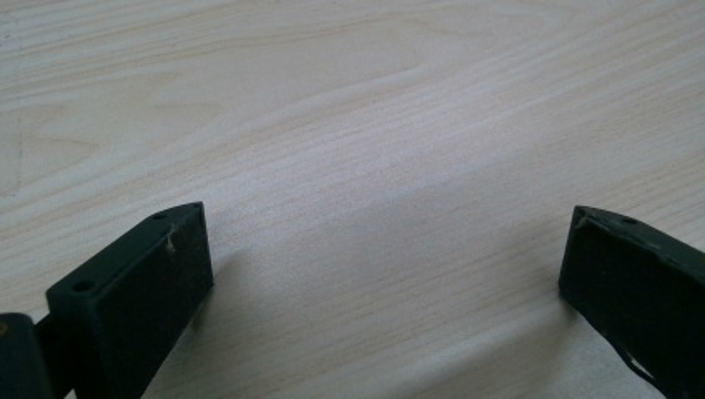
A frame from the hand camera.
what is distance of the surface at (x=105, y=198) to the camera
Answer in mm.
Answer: 112mm
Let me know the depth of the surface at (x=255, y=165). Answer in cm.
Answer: 12cm
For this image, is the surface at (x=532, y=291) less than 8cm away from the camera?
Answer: no
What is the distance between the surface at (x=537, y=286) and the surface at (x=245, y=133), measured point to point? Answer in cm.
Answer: 10cm
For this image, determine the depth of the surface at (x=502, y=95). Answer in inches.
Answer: 5in
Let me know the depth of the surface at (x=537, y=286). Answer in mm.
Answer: 104mm
